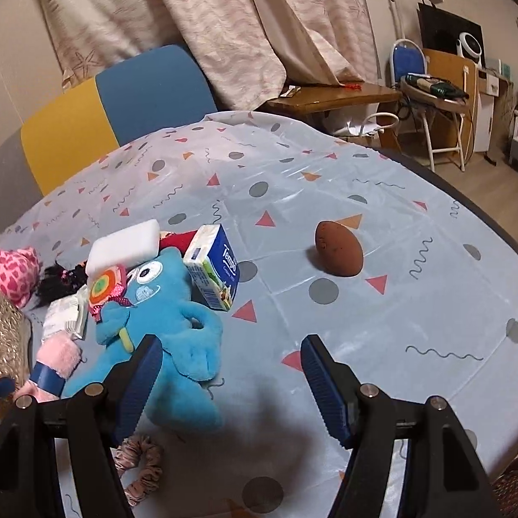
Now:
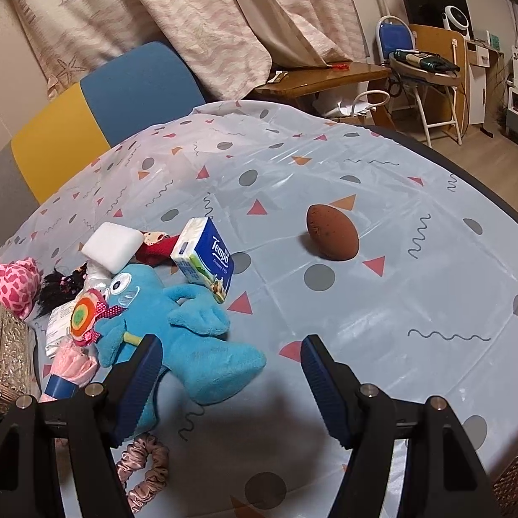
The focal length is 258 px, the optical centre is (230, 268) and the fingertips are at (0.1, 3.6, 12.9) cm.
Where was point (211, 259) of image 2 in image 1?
[221, 266]
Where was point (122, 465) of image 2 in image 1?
[115, 463]
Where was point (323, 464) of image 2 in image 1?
[320, 470]
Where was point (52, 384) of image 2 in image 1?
[37, 372]
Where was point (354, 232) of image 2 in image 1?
[360, 250]
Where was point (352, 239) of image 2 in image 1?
[357, 257]
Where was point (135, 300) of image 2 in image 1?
[150, 298]
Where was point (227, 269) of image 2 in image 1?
[235, 277]
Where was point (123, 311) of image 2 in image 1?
[131, 306]
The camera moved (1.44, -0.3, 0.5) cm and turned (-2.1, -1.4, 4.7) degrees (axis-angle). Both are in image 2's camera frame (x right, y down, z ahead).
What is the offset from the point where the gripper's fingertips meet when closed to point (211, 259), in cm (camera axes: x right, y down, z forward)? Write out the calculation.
Match in image 1: (221, 266)
Lens distortion: small
Corrected for the turn = (221, 266) rotated by (2.1, 1.4, -4.7) degrees = (227, 257)
Shift in x = 227 - 211 = 16 px
Pixels from centre = 227 - 230 = -3 px
Depth = (focal length · move right - pixels from centre · move ahead) / shift = (258 · 1.44 - (-3) · 0.5) / 16 = (371.52 - (-1.5)) / 16 = 373.02 / 16 = 23.3 cm
Right of the camera = (x - centre x) · depth / focal length = (211 - 230) · 23.3 / 258 = -1.7 cm
Down from the camera = (y - centre y) · depth / focal length = (259 - 268) · 23.3 / 258 = -0.8 cm
From the fingertips = (right, down, depth) - fingertips = (-1.7, -0.8, 23.3) - (0.1, 3.6, 12.9) = (-1.8, -4.4, 10.4) cm
If I closed now, would that point be between the fingertips? no
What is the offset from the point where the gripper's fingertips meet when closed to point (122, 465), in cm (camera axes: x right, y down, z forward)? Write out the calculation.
Match in image 1: (115, 463)
Lens distortion: too large to triangulate
Depth ≈ 16.3 cm
Right of the camera ≈ -9.6 cm
Down from the camera ≈ 17.4 cm
From the fingertips = (right, down, depth) - fingertips = (-9.6, 17.4, 16.3) - (0.1, 3.6, 12.9) = (-9.7, 13.8, 3.4) cm
If I closed now, would that point be between the fingertips? no
